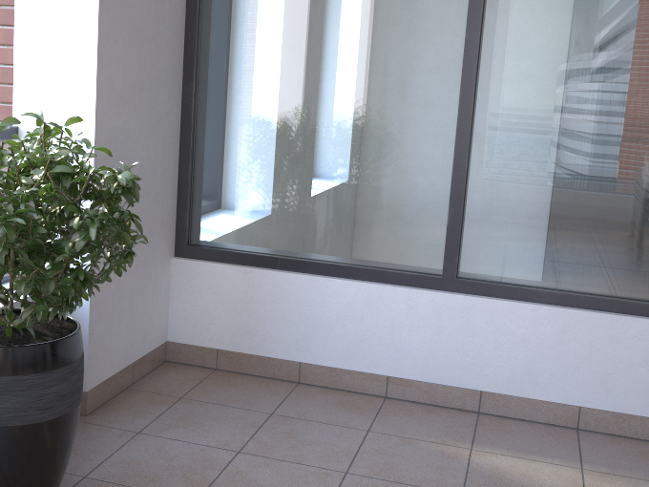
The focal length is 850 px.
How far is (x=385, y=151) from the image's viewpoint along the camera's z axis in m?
3.65

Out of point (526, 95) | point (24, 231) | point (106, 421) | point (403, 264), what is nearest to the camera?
point (24, 231)

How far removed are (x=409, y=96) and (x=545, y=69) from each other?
55 cm

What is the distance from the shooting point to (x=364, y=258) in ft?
12.3

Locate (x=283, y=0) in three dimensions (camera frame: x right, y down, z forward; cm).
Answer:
(-18, -106, 365)

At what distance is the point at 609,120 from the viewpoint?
3422mm

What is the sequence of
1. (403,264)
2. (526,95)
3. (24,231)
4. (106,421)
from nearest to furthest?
(24,231)
(106,421)
(526,95)
(403,264)

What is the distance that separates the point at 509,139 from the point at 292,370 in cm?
139

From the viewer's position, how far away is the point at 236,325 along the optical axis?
3.88 m

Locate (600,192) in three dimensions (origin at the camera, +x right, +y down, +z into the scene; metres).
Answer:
(1.11, -0.21, 3.47)

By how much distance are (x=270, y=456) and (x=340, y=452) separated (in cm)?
27

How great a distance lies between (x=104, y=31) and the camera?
306 cm

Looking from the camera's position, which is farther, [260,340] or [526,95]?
[260,340]

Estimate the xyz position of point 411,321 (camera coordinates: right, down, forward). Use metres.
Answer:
(0.37, 0.33, 3.68)

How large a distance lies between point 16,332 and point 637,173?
2.41 metres

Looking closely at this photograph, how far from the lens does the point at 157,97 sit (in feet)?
11.7

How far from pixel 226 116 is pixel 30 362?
1.74 m

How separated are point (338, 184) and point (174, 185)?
0.76m

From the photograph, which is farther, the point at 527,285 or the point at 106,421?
the point at 527,285

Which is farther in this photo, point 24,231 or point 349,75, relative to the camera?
point 349,75

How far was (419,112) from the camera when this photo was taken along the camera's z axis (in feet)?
11.8

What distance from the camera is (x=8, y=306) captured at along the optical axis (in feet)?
8.10

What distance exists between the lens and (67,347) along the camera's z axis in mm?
2462
